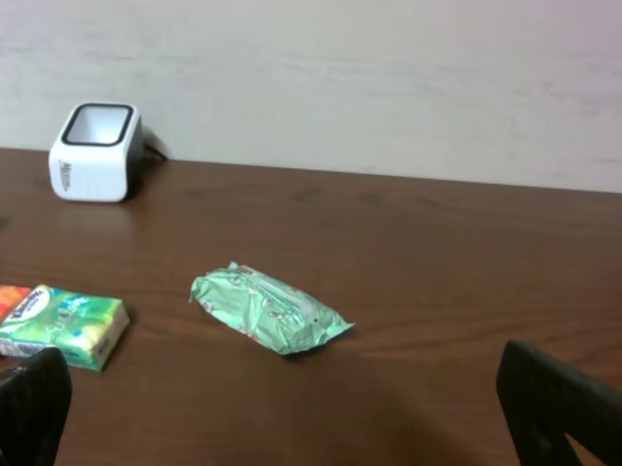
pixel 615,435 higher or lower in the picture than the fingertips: lower
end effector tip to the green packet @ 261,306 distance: 22 cm
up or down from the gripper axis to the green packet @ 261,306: down
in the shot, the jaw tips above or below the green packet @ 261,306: below
